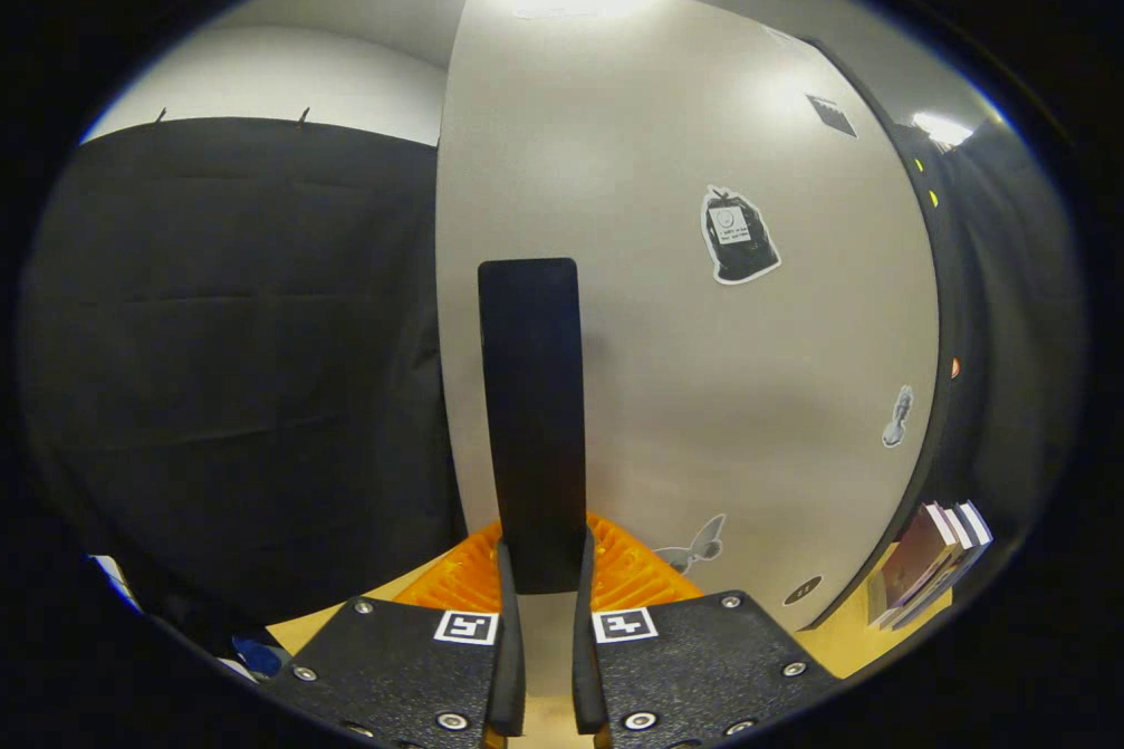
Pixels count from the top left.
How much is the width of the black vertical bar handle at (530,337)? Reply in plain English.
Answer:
In reality, the black vertical bar handle at (530,337) is 31 millimeters wide.
